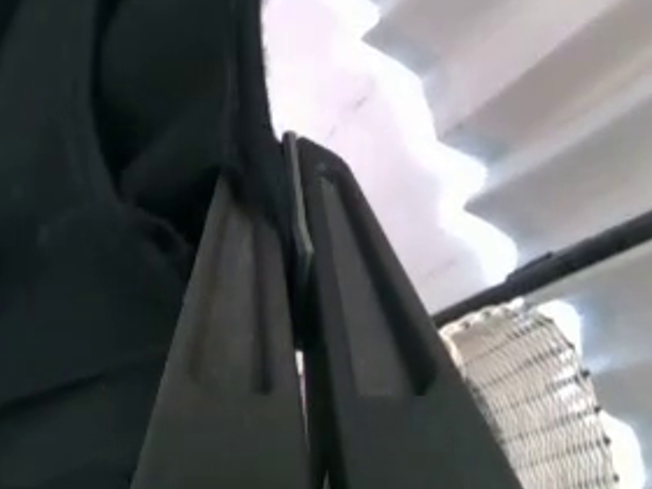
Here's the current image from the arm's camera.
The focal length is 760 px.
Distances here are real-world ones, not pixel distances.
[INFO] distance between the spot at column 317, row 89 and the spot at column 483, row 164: 0.37 meters
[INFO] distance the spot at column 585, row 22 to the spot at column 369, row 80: 0.42 meters
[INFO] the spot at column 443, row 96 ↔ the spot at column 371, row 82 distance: 0.15 meters
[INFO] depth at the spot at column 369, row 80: 1.53 meters
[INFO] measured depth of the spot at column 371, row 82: 1.54 meters
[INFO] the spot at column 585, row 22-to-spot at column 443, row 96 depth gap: 0.25 meters
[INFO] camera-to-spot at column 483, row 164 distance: 1.56 meters
